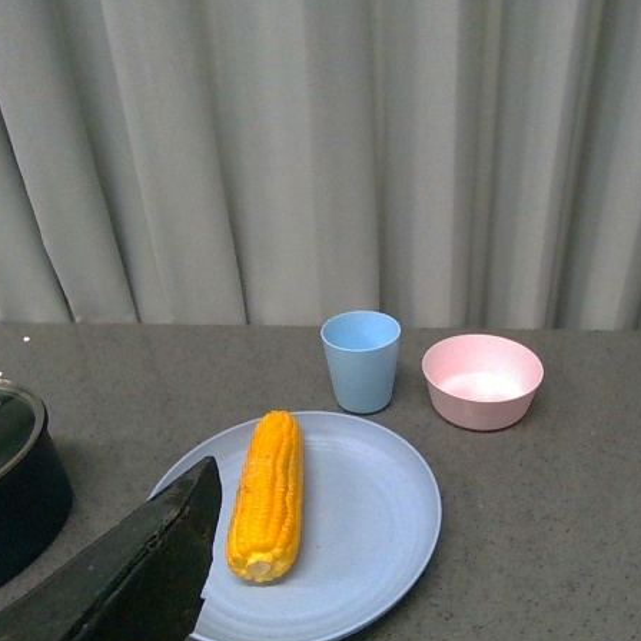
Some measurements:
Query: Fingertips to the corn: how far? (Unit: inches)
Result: Roughly 12.4 inches.
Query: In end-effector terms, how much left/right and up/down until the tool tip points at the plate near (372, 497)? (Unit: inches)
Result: 1.2 inches left and 10.8 inches down.
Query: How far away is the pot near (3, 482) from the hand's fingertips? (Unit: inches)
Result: Something like 15.7 inches.
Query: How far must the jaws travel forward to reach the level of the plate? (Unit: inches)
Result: Still 10.4 inches.
